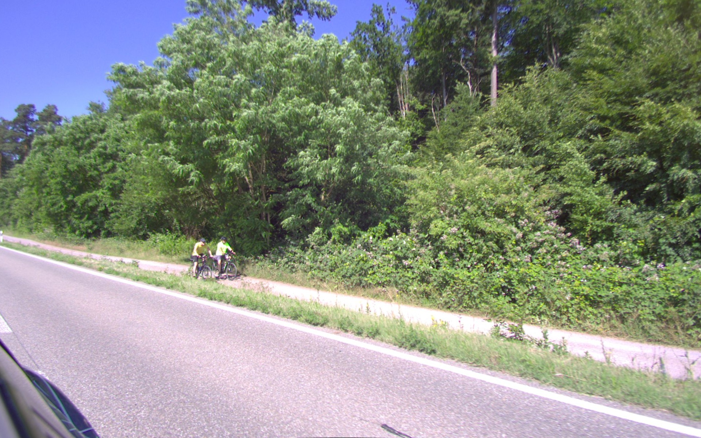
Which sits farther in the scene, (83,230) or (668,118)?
(83,230)

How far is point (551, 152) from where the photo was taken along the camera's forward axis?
45.2ft

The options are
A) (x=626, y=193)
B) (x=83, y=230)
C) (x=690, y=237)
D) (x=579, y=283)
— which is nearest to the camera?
(x=579, y=283)

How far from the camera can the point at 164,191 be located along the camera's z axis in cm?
1866

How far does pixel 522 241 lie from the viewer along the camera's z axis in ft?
38.5

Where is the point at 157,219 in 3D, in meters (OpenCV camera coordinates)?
(-15.28, 0.13, 29.73)

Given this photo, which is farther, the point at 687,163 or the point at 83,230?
the point at 83,230

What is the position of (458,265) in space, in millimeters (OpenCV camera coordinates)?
(3702, 1520, 11913)

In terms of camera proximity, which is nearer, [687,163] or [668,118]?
[668,118]

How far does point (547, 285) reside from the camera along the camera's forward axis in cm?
1019

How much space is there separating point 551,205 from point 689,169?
12.3 ft

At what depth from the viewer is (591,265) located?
1101 cm

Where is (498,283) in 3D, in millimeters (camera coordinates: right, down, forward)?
(4311, 1800, 10232)

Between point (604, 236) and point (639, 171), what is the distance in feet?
12.3

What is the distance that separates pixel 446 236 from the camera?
1212 cm

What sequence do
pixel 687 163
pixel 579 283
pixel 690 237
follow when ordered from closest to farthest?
pixel 579 283, pixel 690 237, pixel 687 163

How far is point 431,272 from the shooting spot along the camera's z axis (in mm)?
11590

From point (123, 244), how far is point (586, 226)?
34.2 meters

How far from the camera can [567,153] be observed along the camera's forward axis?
1309 centimetres

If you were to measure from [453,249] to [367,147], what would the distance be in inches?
236

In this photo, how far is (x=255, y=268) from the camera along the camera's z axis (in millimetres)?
16734

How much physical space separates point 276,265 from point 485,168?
29.9 feet

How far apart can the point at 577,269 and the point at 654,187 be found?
3625 mm
